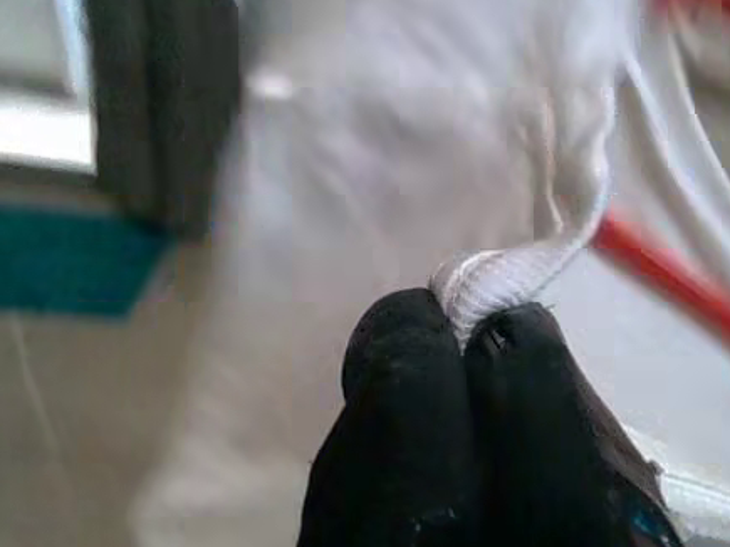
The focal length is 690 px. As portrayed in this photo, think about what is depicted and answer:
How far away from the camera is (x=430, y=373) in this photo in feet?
0.227

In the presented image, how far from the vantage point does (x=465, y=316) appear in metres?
0.086

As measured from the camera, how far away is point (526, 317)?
84 millimetres

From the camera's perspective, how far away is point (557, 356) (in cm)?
7.5

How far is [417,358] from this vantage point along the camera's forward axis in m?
0.072
